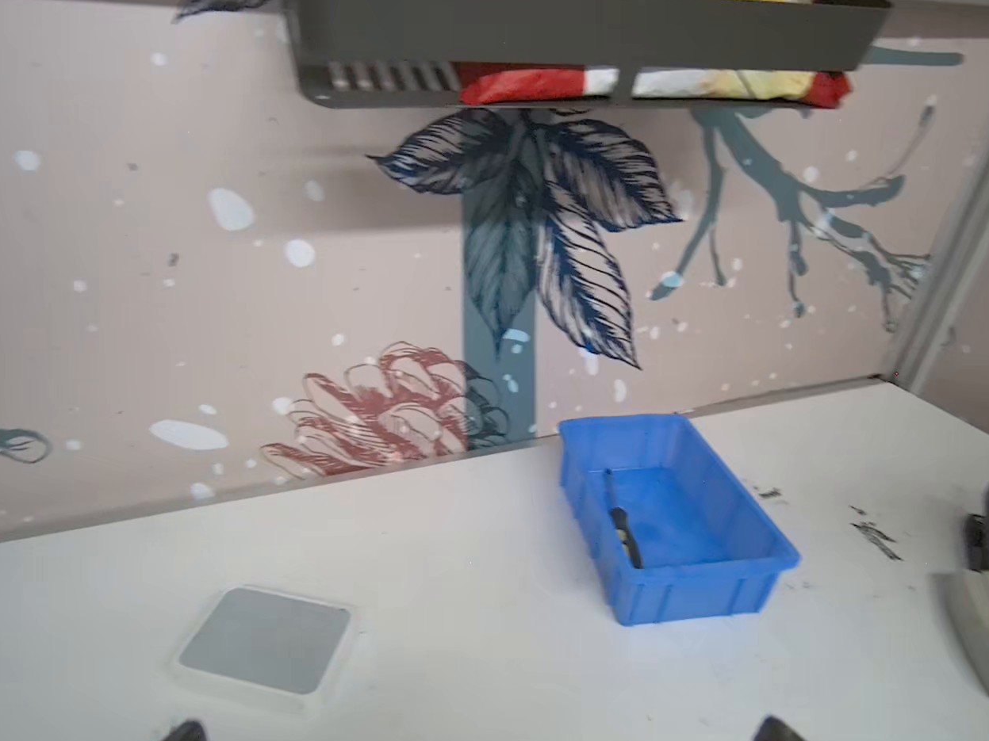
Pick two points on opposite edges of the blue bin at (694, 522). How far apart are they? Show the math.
Physical size ~ 20.4 cm
Opposite edges: (638, 415), (718, 615)
Size in pixels = sqrt((718 - 638)**2 + (615 - 415)**2) = 215 px
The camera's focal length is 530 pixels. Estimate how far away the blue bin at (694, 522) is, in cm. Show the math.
Distance = focal length * physical size / size in pixels = 530 * 20.4 / 215 = 50.3 cm
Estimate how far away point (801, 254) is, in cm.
65.0
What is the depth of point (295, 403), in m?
0.537
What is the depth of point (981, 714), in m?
0.354
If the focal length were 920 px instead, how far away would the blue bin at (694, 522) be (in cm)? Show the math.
Distance = focal length * physical size / size in pixels = 920 * 20.4 / 215 = 87.3 cm
